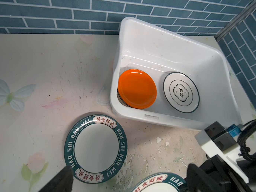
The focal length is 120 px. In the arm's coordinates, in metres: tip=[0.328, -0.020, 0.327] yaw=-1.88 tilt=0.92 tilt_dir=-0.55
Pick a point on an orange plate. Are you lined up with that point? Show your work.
Orange plate: pixel (137, 89)
Going straight down, the gripper lands at: (96, 161)
Gap right in the image ≈ 0.121 m
Gap up in the image ≈ 0.222 m
Image right, in the arm's axes = (cos(yaw), sin(yaw)) = (cos(-1.88), sin(-1.88)) = (-0.304, -0.953)
Image up, in the arm's axes = (-sin(yaw), cos(yaw)) = (0.953, -0.304)
Move = gap right · image right + gap up · image up = 0.121 · (-0.304, -0.953) + 0.222 · (0.953, -0.304) = (0.175, -0.183) m
Target = tip + move = (0.328, -0.020) + (0.175, -0.183) = (0.503, -0.203) m
Distance to move = √(0.175² + (-0.183)²) = 0.253 m
Lined up (within 0.02 m)? 0.253 ≥ 0.02, so no
